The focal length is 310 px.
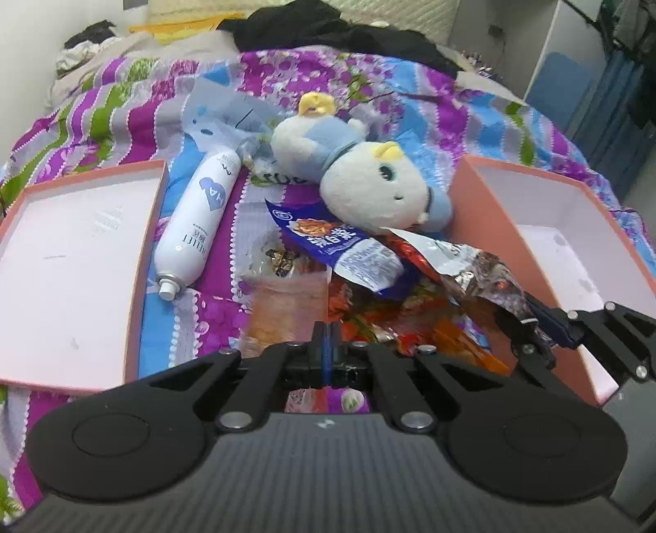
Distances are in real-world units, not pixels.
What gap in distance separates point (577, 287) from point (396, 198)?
373 mm

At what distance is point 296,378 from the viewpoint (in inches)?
3.85

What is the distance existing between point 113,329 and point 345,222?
11.72 inches

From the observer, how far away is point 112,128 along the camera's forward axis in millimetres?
463

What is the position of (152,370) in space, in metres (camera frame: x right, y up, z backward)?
(-0.171, -0.110, -0.249)

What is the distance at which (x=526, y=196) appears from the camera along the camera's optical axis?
433mm

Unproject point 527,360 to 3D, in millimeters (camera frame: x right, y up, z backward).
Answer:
(112, -58, -138)

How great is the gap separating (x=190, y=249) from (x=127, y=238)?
0.126m

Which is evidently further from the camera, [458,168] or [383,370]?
[458,168]

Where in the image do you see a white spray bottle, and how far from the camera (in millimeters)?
[197,221], 321 millimeters

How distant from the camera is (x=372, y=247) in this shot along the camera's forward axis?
344 mm

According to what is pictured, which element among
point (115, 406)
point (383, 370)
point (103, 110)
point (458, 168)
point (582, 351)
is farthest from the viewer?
point (103, 110)

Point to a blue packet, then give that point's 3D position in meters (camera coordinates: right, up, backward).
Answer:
(328,238), at (0.001, 0.022, -0.343)

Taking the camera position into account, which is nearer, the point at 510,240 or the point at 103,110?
the point at 510,240

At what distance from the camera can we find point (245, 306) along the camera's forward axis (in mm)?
307

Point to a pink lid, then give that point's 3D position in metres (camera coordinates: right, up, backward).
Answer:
(69, 267), at (-0.340, -0.013, -0.297)

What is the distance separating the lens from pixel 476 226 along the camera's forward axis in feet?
1.143

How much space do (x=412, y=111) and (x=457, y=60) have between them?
1.150 meters

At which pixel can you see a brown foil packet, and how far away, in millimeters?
(487, 279), 199 millimeters

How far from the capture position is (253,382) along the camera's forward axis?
7.7 centimetres

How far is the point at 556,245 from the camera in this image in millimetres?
461

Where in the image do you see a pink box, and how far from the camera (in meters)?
(574, 229), 0.450 meters
